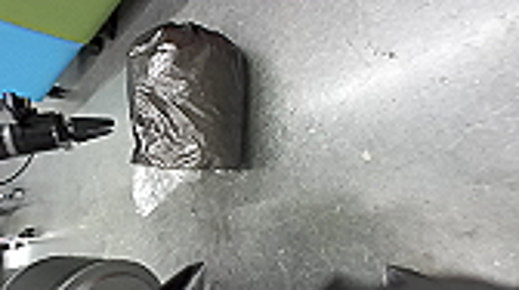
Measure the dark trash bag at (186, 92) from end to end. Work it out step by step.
True size ~ 29.0 cm
Opposite edges: (186, 23), (186, 168)
Apparent size = 168 - 23 = 145 px
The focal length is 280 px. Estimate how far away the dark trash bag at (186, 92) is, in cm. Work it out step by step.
Distance from the camera = focal length * true size / apparent size = 280 * 29.0 / 145 = 56.0 cm
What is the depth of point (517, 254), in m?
0.37
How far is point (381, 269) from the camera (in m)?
0.47
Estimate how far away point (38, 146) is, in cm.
50.2
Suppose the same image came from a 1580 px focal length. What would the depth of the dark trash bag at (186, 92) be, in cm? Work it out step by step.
Distance from the camera = focal length * true size / apparent size = 1580 * 29.0 / 145 = 316.0 cm
